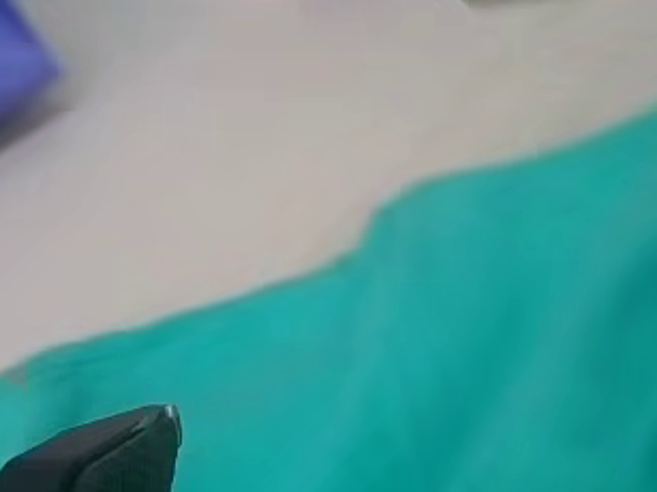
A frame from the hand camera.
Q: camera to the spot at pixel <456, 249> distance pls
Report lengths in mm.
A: 266 millimetres.
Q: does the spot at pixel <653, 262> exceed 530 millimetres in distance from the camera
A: No.
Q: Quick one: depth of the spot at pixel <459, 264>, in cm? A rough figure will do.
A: 26 centimetres.
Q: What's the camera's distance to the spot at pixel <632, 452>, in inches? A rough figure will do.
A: 8 inches.
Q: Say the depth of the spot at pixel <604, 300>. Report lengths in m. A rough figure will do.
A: 0.23 metres.
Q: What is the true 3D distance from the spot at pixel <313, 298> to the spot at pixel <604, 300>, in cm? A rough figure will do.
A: 10 centimetres.
